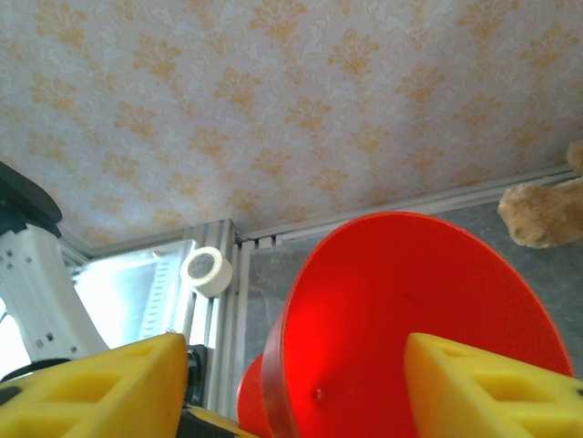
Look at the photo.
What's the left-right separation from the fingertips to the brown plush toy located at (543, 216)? Best guess: 0.244 meters right.
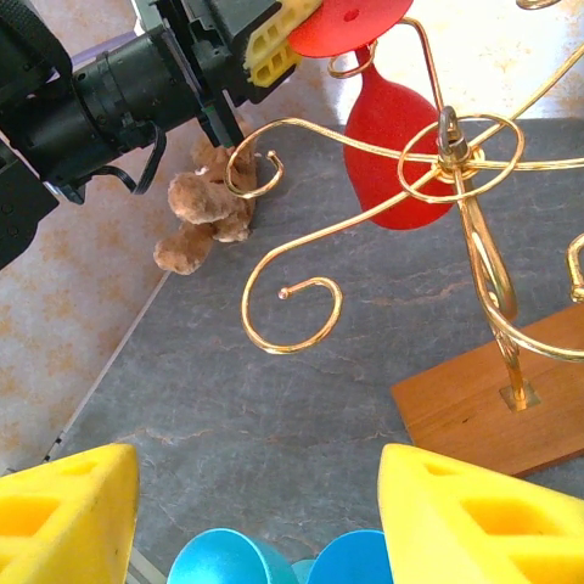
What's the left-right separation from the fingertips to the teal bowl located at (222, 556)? Best guess: 0.028 meters left.
